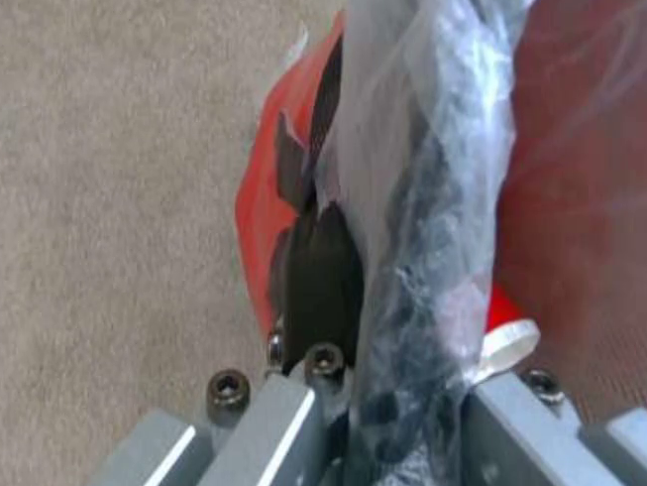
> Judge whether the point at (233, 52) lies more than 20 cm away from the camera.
Yes
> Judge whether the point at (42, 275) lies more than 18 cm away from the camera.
Yes
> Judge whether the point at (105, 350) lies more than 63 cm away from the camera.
No
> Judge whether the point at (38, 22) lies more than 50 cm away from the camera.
No
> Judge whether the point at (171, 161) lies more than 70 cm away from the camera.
No
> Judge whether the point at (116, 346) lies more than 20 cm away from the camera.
Yes
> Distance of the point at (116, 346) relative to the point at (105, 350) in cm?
About 0.8 cm.
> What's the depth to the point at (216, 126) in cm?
Somewhere near 40.9 cm.
